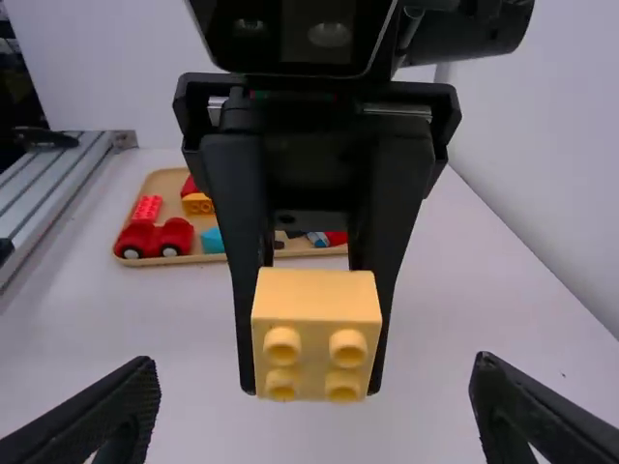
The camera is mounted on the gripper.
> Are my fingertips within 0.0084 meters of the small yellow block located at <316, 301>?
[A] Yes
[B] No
[B]
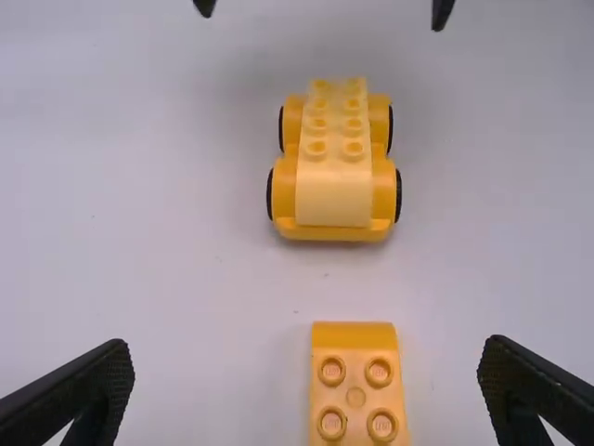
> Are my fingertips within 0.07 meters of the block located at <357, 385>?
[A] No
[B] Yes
[B]
